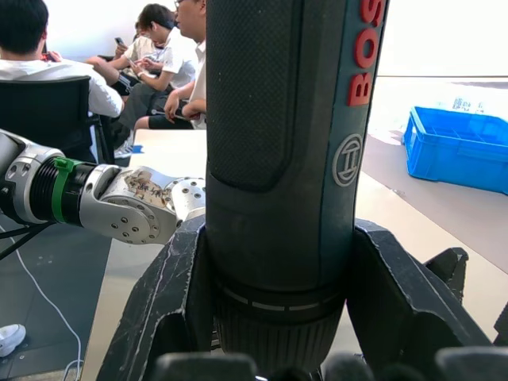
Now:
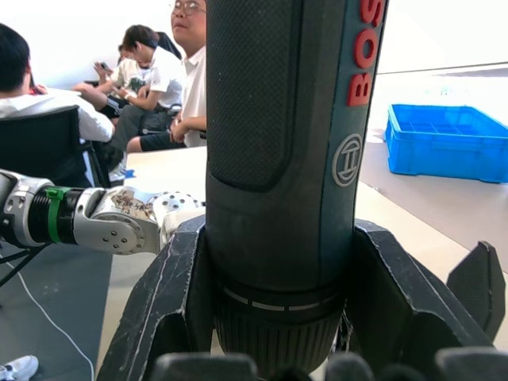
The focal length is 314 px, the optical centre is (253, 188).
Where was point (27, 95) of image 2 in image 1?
[39, 60]
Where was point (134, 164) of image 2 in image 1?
[143, 140]
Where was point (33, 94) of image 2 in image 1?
[45, 60]
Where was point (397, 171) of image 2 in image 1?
[416, 175]
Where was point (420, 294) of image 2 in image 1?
on the gripper
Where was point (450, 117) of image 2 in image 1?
[474, 125]
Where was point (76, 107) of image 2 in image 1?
[88, 78]
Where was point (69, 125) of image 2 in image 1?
[79, 96]
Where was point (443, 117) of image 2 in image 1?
[467, 124]
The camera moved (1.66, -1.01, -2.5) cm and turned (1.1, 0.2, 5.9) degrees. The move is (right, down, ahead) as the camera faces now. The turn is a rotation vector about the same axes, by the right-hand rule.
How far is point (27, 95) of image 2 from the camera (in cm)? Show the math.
Match in image 1: (39, 60)
Lens distortion: small
With the camera's turn undone = (39, 60) rotated by (-1.1, -0.2, -5.9) degrees = (27, 89)
Parallax in y = 89 - 95 = -6 px, too small to triangulate
Estimated depth ~ 108.6 cm
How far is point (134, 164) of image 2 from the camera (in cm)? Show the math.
Match in image 1: (143, 140)
Lens distortion: small
With the camera's turn undone = (143, 140) rotated by (-1.1, -0.2, -5.9) degrees = (138, 158)
Parallax in y = 158 - 164 = -6 px, too small to triangulate
Estimated depth ~ 67.1 cm
